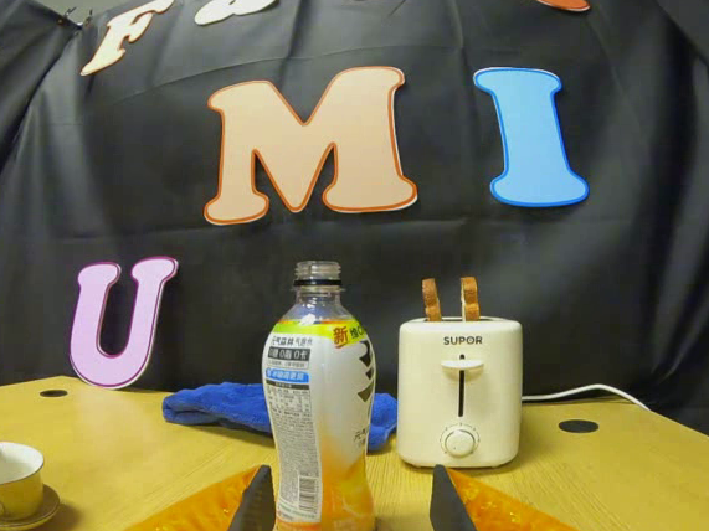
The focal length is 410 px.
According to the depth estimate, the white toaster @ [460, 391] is 13.3 inches from the camera.
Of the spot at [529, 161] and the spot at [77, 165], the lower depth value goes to the spot at [529, 161].
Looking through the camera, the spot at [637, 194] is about 20.4 inches away.
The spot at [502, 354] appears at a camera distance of 13.1 inches.
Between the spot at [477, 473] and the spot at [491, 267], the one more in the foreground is the spot at [477, 473].
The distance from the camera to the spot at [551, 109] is 22.9 inches.
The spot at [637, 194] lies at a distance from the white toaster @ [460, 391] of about 19.1 inches.
